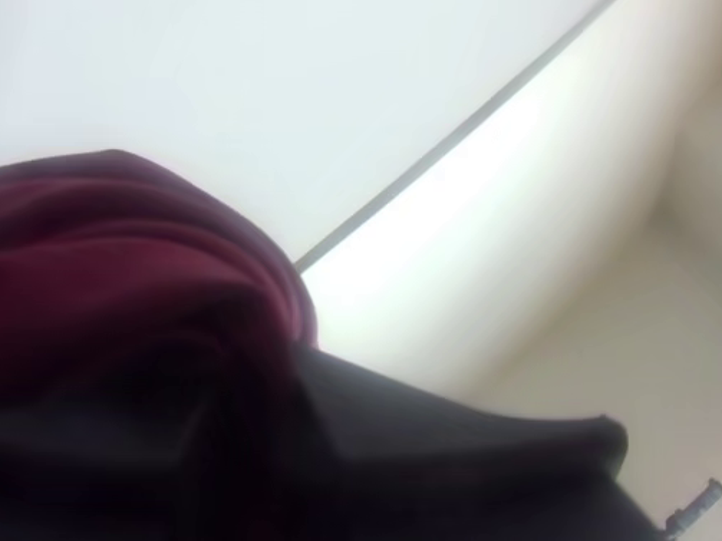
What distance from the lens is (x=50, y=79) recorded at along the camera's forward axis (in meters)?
0.26

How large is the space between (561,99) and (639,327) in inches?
37.11

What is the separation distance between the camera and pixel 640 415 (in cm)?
122.8

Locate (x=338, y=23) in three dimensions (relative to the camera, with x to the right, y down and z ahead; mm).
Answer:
(-13, -200, 366)

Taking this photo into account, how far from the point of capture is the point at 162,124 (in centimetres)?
33.9

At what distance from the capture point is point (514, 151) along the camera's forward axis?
2.117 ft

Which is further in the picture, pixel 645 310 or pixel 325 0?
pixel 645 310

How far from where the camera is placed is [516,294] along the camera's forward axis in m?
1.00

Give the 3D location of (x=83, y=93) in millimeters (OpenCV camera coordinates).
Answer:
(-187, -121, 284)

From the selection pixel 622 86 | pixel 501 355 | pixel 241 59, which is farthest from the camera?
pixel 501 355

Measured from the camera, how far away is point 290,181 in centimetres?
45.8

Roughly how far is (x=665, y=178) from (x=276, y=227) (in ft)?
3.99

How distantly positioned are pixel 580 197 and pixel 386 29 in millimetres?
626

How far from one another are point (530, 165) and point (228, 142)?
0.48 m

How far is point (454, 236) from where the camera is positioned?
2.284ft

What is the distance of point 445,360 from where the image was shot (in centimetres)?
101.7

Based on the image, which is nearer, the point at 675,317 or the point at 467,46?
the point at 467,46

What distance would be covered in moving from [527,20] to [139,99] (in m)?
0.43

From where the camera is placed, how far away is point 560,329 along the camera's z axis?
1348 mm

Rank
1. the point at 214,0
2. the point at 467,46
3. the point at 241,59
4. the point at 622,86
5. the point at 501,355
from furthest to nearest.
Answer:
the point at 501,355
the point at 622,86
the point at 467,46
the point at 241,59
the point at 214,0

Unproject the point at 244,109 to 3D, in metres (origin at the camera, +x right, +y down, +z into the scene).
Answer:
(-0.091, -0.129, 0.374)

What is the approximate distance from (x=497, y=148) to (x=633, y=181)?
0.62m

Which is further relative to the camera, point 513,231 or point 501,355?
point 501,355
